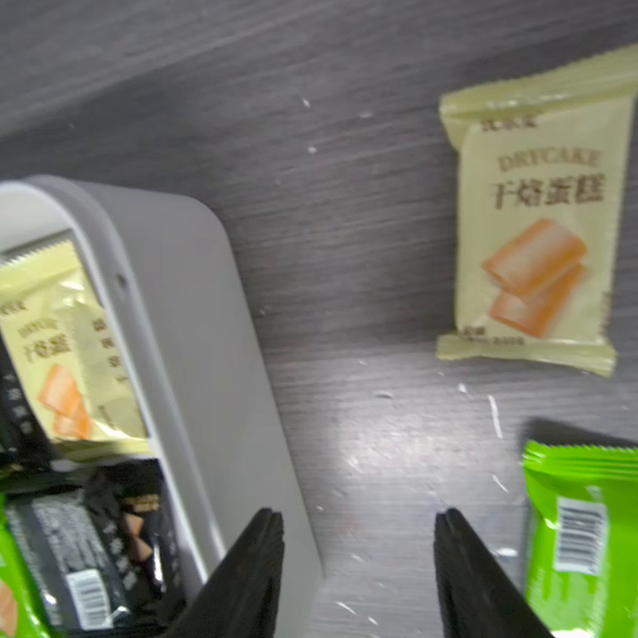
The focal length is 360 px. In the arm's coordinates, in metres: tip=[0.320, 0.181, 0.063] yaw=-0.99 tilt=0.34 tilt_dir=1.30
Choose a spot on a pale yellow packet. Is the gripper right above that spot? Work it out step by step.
Pale yellow packet: at (540, 131)
Going straight down, the gripper lands at: (401, 427)
Gap right in the picture ≈ 0.040 m
Gap up in the picture ≈ 0.097 m
Picture right, in the arm's axes = (cos(yaw), sin(yaw)) = (cos(-0.99), sin(-0.99)) = (0.549, -0.836)
Picture up, in the arm's axes = (-sin(yaw), cos(yaw)) = (0.836, 0.549)
Move = gap right · picture right + gap up · picture up = 0.040 · (0.549, -0.836) + 0.097 · (0.836, 0.549) = (0.103, 0.020) m
New position = tip + move = (0.320, 0.181) + (0.103, 0.020) = (0.423, 0.201) m
Distance to move = √(0.103² + 0.020²) = 0.105 m
Lined up (within 0.02 m)? 0.105 ≥ 0.02, so no
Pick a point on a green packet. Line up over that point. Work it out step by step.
Green packet: at (612, 497)
Going straight down, the gripper lands at: (401, 427)
Gap right in the picture ≈ 0.074 m
Gap up in the picture ≈ -0.011 m
Picture right, in the arm's axes = (cos(yaw), sin(yaw)) = (cos(-0.99), sin(-0.99)) = (0.549, -0.836)
Picture up, in the arm's axes = (-sin(yaw), cos(yaw)) = (0.836, 0.549)
Move = gap right · picture right + gap up · picture up = 0.074 · (0.549, -0.836) + (-0.011) · (0.836, 0.549) = (0.031, -0.068) m
New position = tip + move = (0.320, 0.181) + (0.031, -0.068) = (0.351, 0.113) m
Distance to move = √(0.031² + (-0.068)²) = 0.075 m
Lined up before moving (within 0.02 m)? 0.075 ≥ 0.02, so no
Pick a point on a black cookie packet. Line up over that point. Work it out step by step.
Black cookie packet: at (19, 450)
Going straight down, the gripper lands at: (401, 427)
Gap right in the picture ≈ -0.172 m
Gap up in the picture ≈ -0.020 m
Picture right, in the arm's axes = (cos(yaw), sin(yaw)) = (cos(-0.99), sin(-0.99)) = (0.549, -0.836)
Picture up, in the arm's axes = (-sin(yaw), cos(yaw)) = (0.836, 0.549)
Move = gap right · picture right + gap up · picture up = -0.172 · (0.549, -0.836) + (-0.020) · (0.836, 0.549) = (-0.111, 0.133) m
New position = tip + move = (0.320, 0.181) + (-0.111, 0.133) = (0.209, 0.314) m
Distance to move = √((-0.111)² + 0.133²) = 0.173 m
Lined up before moving (within 0.02 m)? 0.173 ≥ 0.02, so no
